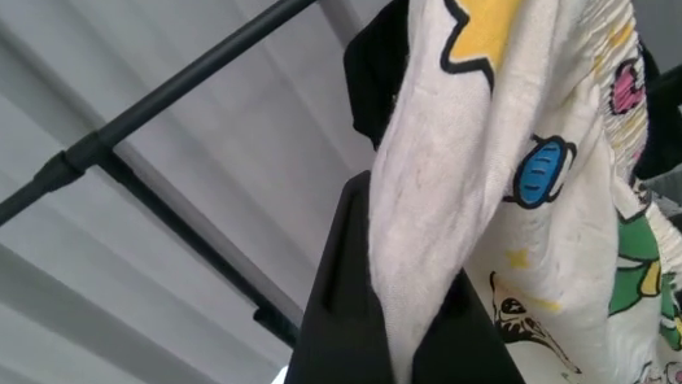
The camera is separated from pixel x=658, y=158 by 59.4 centimetres.
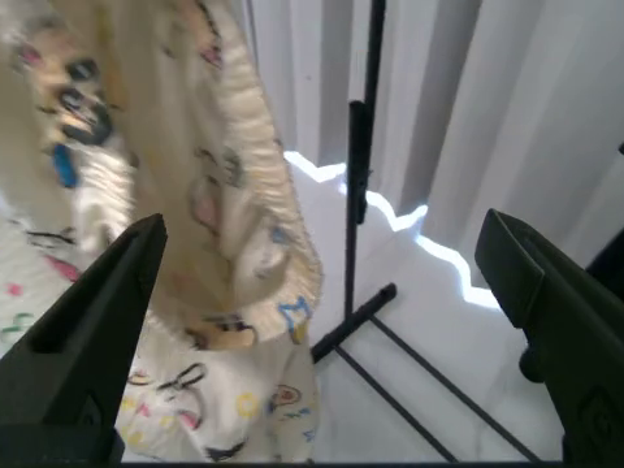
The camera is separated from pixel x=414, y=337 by 121.5 centimetres.
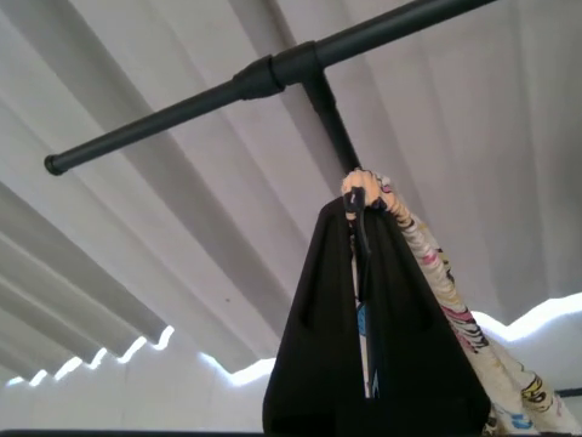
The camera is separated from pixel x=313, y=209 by 96.4 centimetres.
